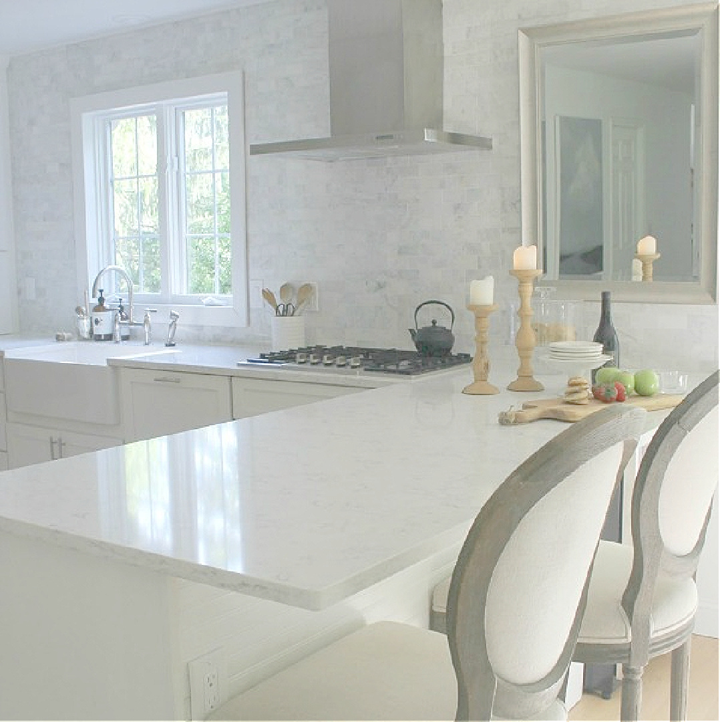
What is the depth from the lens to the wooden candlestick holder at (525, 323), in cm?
310.5
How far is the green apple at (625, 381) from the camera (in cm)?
280.3
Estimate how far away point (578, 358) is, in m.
2.889
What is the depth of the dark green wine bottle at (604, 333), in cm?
325.4
